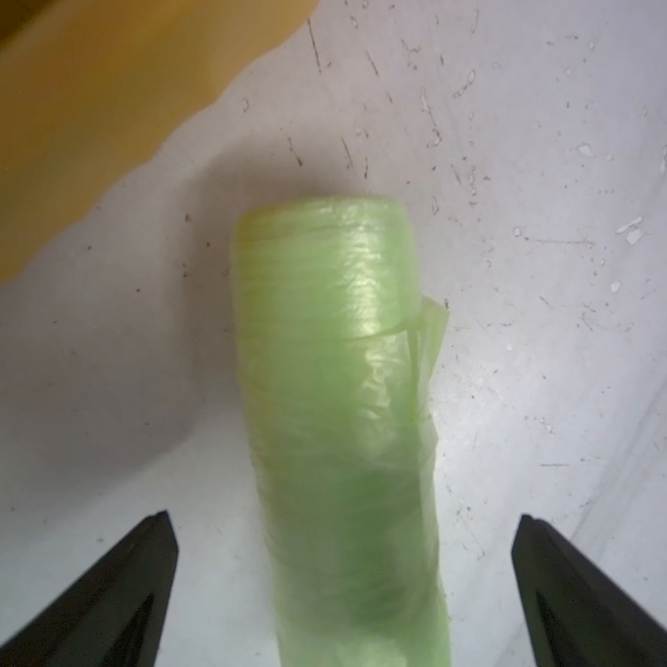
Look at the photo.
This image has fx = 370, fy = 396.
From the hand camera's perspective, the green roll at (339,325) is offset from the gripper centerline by five centimetres up.
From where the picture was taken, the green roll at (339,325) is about eight centimetres away.
